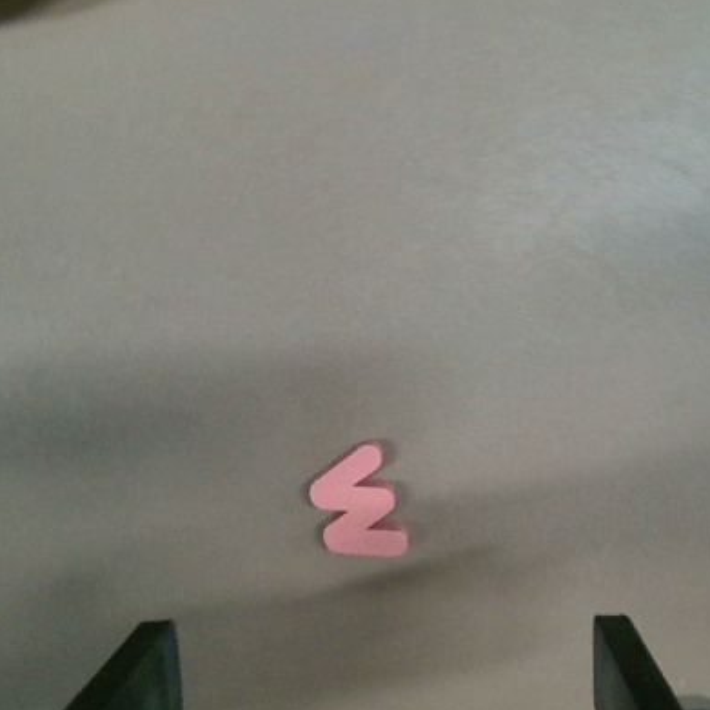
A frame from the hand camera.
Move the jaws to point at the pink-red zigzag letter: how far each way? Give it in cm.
left 1.1 cm and up 1.4 cm
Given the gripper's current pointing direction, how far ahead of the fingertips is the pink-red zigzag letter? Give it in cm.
around 5.1 cm
